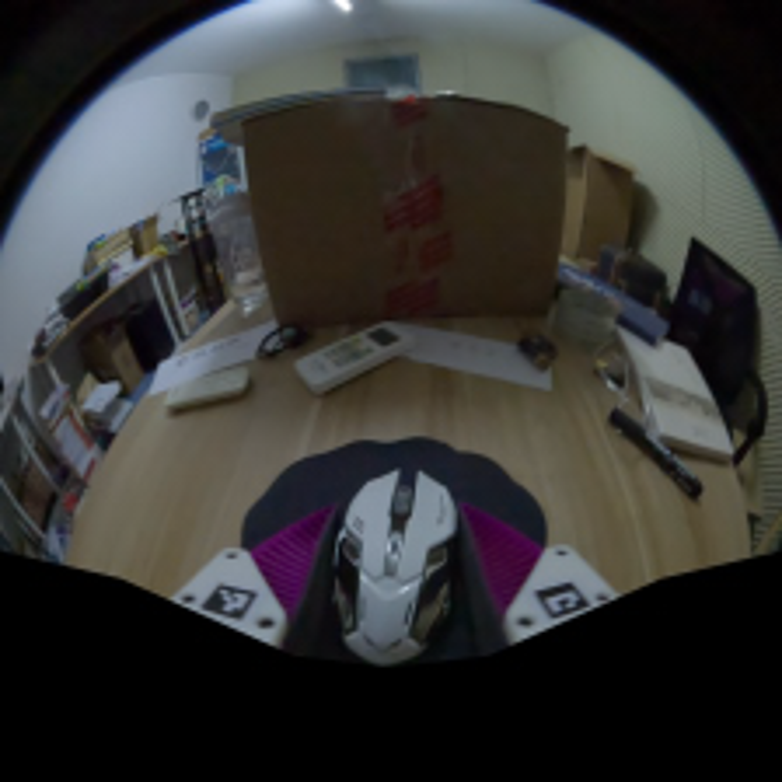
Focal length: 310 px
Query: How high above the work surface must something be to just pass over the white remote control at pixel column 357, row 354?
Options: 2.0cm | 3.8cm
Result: 2.0cm
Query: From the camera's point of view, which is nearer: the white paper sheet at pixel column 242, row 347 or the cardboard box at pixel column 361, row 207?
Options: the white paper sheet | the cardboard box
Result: the cardboard box
